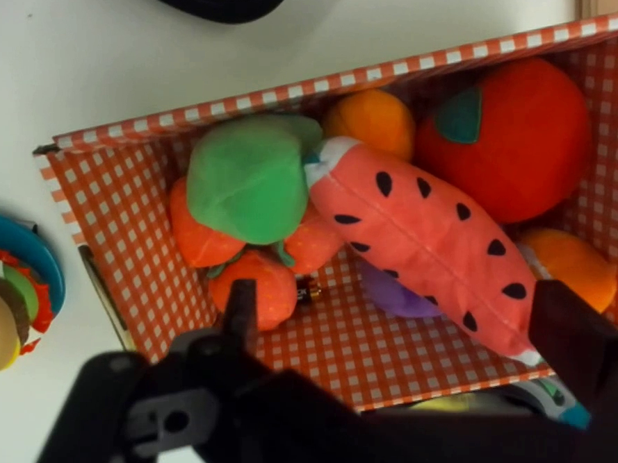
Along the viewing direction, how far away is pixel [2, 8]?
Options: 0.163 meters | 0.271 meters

0.271 meters

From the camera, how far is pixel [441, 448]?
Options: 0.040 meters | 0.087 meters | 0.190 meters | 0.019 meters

0.087 meters

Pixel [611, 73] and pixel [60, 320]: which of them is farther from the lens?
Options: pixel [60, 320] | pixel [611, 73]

pixel [60, 320]

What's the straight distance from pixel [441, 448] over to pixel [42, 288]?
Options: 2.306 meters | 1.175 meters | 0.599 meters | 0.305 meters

0.305 meters

